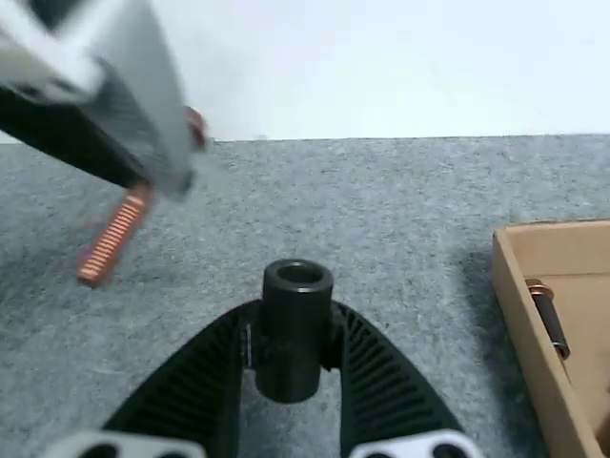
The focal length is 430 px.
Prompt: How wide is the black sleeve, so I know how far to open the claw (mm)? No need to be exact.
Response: 22 mm

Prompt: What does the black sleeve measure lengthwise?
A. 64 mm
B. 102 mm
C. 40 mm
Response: C

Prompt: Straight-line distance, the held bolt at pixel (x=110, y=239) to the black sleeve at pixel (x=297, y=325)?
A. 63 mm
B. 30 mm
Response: A

